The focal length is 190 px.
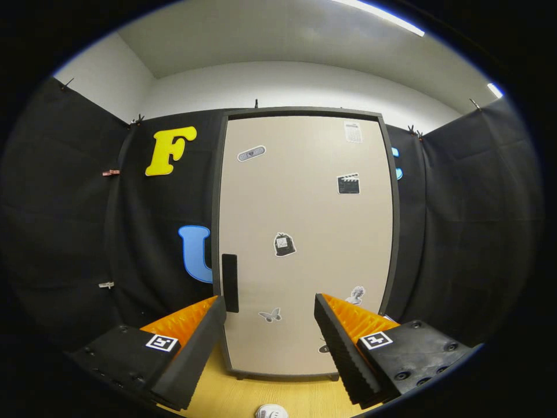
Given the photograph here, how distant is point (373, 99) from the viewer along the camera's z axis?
3.236 feet

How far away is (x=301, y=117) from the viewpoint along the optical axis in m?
0.369

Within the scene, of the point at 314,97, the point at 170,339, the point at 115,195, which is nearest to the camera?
the point at 170,339

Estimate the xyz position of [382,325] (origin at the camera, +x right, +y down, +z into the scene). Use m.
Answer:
(0.063, 0.078, 0.079)

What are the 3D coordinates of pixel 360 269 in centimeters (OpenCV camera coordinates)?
(15.8, 13.1, 32.6)

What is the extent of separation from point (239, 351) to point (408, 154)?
1.301 metres

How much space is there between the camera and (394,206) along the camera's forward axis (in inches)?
12.84

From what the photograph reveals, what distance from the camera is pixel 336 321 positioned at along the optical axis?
9.5 cm

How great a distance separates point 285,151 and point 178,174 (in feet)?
2.186

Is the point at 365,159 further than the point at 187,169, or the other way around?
the point at 187,169

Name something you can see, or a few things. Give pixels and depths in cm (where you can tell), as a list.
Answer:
- shoe cabinet (304,243): 34.4 cm
- wooden bench (237,398)

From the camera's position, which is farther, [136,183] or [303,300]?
[136,183]

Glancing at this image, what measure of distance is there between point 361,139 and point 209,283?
85.5 centimetres

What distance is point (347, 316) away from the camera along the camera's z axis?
9.9cm

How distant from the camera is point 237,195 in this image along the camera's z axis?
366 millimetres

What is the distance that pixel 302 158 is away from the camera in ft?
1.181

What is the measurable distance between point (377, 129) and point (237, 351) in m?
0.688

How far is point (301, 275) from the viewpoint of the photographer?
1.112 feet
